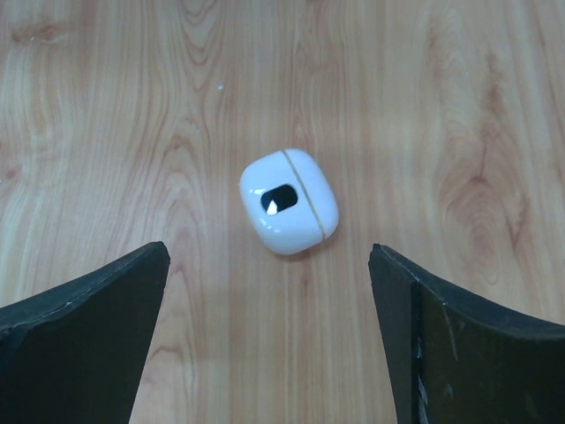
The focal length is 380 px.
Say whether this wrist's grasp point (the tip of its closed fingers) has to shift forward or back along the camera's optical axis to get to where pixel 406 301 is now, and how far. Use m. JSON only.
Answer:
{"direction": "back", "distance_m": 0.045}

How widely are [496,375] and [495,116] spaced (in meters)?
0.22

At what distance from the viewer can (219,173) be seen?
0.711 feet

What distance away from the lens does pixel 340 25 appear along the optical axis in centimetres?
24.6

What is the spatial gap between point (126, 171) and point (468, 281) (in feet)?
0.66

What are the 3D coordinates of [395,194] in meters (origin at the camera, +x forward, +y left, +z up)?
(0.220, -0.065, 0.010)

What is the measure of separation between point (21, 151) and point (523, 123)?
0.30 metres

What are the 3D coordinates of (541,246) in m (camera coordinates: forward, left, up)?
(0.218, -0.150, -0.020)

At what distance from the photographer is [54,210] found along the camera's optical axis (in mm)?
206

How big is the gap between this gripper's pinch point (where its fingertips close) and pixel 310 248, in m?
0.06

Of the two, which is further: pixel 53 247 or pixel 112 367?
pixel 53 247

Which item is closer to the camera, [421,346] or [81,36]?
[421,346]

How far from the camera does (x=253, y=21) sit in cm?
24.3

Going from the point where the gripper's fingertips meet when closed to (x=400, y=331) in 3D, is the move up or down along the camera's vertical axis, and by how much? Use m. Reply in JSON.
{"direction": "down", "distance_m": 0.018}

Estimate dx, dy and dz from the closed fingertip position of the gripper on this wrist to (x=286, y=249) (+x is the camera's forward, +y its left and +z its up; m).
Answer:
(0.043, -0.008, -0.002)

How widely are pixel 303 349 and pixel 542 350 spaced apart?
0.521 ft

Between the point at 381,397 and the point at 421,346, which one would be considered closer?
the point at 421,346

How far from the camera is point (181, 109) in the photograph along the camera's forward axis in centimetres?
22.5

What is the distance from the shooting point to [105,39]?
23.3cm

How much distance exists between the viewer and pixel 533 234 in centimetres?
22.0

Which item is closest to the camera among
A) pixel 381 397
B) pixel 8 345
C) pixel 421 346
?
pixel 8 345

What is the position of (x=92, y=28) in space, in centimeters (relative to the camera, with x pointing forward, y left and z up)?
(23.4, 11.9, 11.5)

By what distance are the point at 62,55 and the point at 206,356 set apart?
198mm

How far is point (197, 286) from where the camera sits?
0.660ft

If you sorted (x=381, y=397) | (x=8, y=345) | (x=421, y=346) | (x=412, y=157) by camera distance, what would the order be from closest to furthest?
(x=8, y=345)
(x=421, y=346)
(x=381, y=397)
(x=412, y=157)

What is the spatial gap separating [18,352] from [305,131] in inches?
7.30

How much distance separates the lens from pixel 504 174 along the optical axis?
22.8 centimetres
